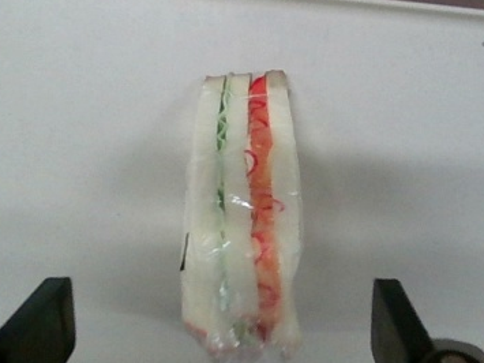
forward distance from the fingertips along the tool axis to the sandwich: 7 centimetres.
